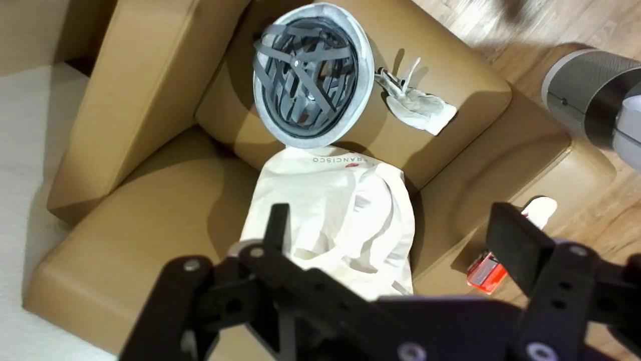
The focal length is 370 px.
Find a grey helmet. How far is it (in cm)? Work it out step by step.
Pixel: (314, 58)
Edges: (254, 75), (373, 75)
Size in the image = 373 − 254 = 119 px
True size ≈ 21.0 cm
Distance = focal length × true size ÷ size in the image = 370 × 21.0 ÷ 119 = 65.3 cm
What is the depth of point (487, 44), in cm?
113.6
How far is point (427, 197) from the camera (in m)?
0.850
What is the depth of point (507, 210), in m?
0.147
